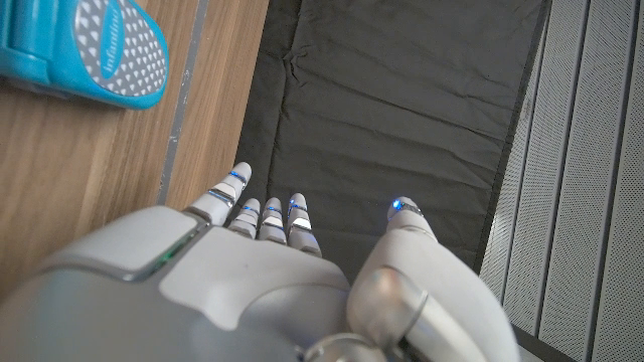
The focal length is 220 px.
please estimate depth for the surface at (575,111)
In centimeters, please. Looks like 117 centimeters.
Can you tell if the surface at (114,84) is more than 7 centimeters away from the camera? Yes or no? Yes.
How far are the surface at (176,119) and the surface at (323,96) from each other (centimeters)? About 46 centimeters, straight-line.
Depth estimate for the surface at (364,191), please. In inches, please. I'd say 26 inches.
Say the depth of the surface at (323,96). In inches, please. Somewhere near 24 inches.
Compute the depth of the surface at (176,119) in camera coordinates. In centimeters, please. Its depth is about 22 centimeters.
